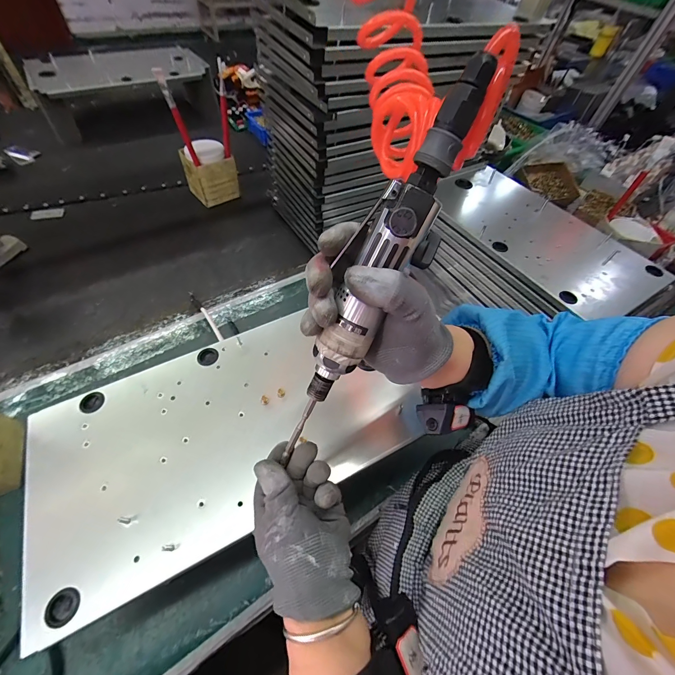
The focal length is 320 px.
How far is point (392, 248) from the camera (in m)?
0.217
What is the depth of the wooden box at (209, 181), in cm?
87.9
